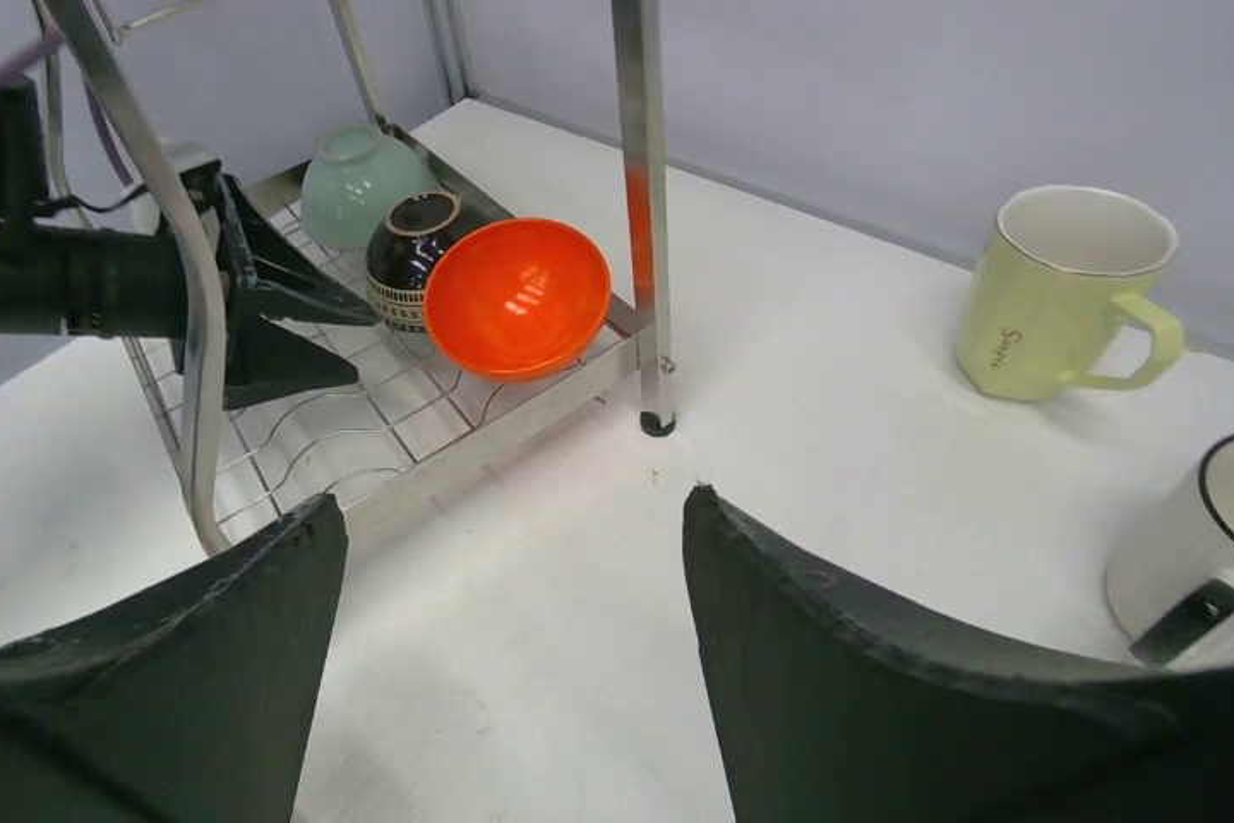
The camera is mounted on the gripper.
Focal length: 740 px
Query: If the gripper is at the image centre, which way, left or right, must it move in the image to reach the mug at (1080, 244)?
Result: right
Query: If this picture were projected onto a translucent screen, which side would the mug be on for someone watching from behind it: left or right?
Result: left
